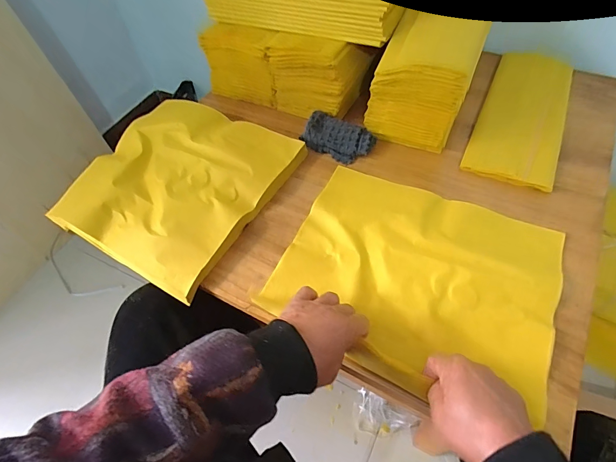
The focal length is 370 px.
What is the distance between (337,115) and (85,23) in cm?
86.6

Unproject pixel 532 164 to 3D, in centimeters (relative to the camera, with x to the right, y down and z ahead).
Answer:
(31.6, -9.3, 51.6)

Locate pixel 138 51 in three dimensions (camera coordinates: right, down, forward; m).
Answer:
(-0.534, -0.567, 1.153)

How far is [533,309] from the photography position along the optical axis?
40.5 centimetres

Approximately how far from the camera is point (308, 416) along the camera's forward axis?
78.6 centimetres

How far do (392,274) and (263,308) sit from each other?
0.527ft

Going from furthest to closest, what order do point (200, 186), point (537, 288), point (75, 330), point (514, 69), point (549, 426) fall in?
point (75, 330) → point (514, 69) → point (200, 186) → point (537, 288) → point (549, 426)

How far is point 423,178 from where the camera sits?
54.3 cm

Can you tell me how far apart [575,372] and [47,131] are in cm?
125.9

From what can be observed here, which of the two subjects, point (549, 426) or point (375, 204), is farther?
point (375, 204)

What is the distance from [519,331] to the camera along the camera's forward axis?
0.394m

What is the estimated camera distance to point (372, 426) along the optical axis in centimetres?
76.0

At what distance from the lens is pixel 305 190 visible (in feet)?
1.774

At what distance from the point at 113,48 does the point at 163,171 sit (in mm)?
816

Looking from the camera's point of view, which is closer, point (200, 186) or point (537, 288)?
point (537, 288)

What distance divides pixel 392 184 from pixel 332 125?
0.484 feet

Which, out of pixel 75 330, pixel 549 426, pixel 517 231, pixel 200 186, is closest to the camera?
pixel 549 426

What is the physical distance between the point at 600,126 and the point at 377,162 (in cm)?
35.5

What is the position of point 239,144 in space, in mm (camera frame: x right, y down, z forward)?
(-107, -134, 568)

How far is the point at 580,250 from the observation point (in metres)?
0.450

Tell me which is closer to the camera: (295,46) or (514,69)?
(295,46)

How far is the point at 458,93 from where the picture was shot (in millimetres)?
470

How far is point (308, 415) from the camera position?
78.6cm
